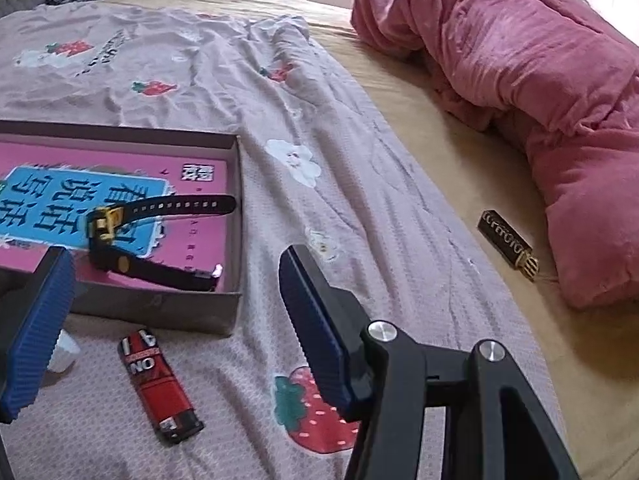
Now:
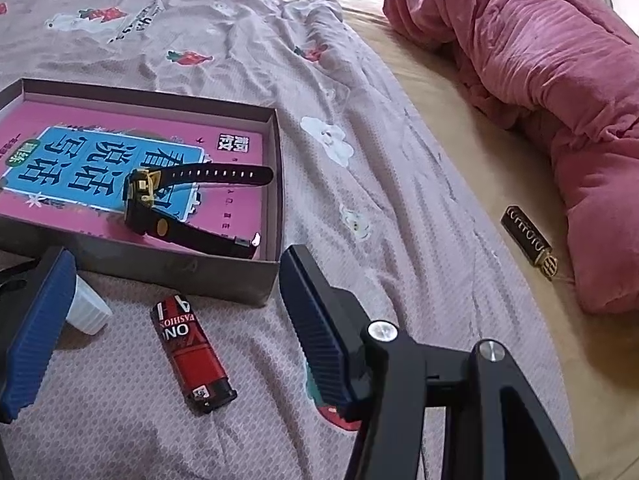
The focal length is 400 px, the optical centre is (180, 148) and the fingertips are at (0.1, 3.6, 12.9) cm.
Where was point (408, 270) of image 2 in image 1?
[379, 288]
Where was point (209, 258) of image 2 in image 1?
[172, 292]
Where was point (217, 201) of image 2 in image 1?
[181, 233]
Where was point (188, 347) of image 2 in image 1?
[154, 380]
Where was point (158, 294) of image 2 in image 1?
[124, 330]
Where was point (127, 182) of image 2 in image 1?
[88, 221]
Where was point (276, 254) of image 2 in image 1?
[237, 284]
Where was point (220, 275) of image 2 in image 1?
[184, 308]
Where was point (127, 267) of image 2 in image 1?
[93, 304]
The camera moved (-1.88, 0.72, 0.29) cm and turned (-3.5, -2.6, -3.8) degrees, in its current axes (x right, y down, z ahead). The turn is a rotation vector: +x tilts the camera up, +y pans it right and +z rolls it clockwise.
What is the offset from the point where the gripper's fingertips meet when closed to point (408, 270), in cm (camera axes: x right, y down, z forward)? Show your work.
Same point in image 1: (379, 288)
Lens distortion: too large to triangulate
Depth by eye ≈ 27.0 cm
Right of the camera ≈ 18.1 cm
Down from the camera ≈ 9.7 cm
Offset = (right, down, depth) - fingertips = (18.1, 9.7, 27.0) - (0.1, 3.6, 12.9) = (18.0, 6.1, 14.1) cm
If I closed now, would that point be between the fingertips? no
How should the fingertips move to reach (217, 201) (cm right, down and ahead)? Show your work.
Same point in image 1: (181, 233)
Lens distortion: small
Corrected for the turn = (181, 233) rotated by (3.5, 2.6, 3.8) degrees = (194, 208)
Shift in x = 194 - 217 = -23 px
Pixels from centre = 194 - 180 = 14 px
Depth = (focal length * move right - pixels from centre * move ahead) / shift = (400 * (-1.88) - 14 * 0.29) / (-23) = (-752 - 4.06) / (-23) = -756.06 / (-23) = 32.9 cm
Right of the camera = (x - centre x) * depth / focal length = (217 - 180) * 32.9 / 400 = 3.0 cm
Down from the camera = (y - centre y) * depth / focal length = (201 - 148) * 32.9 / 400 = 4.4 cm
Offset = (right, down, depth) - fingertips = (3.0, 4.4, 32.9) - (0.1, 3.6, 12.9) = (2.9, 0.8, 20.0) cm
If I closed now, would that point be between the fingertips? no
